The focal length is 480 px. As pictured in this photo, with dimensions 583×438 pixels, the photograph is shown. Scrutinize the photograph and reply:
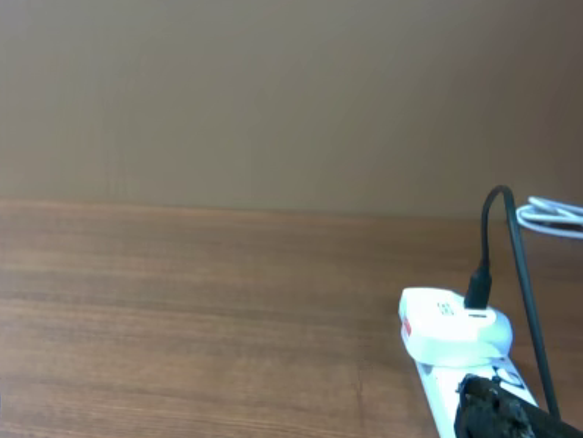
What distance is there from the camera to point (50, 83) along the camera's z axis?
0.561 m

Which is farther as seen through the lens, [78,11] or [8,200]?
[8,200]

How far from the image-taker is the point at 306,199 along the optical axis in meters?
0.640

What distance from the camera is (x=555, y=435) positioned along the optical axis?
0.074 metres

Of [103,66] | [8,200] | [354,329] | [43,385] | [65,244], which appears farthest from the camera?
[8,200]

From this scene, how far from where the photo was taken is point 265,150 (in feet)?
2.001

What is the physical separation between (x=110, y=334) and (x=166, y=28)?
35.6cm

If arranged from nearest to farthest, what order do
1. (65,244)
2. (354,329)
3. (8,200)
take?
(354,329) < (65,244) < (8,200)

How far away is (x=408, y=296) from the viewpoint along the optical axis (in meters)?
0.432

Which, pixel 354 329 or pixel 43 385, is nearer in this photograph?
pixel 43 385

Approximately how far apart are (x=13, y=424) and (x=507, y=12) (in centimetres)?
61.1

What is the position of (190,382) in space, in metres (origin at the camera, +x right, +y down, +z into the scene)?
(-0.076, 0.122, 0.346)

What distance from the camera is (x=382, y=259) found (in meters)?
0.542

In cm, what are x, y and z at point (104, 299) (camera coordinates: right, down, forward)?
(-17.6, 7.6, 43.1)

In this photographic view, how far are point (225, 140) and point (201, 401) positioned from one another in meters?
0.356

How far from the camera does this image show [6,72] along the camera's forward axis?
55.3cm

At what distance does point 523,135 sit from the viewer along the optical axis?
61.4cm

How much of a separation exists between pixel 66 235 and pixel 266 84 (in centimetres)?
30.0

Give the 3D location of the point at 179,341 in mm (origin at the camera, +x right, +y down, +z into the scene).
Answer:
(-93, 102, 387)

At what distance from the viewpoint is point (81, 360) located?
35.5 cm

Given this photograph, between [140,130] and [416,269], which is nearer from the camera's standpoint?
[416,269]

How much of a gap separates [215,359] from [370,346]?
5.08 inches
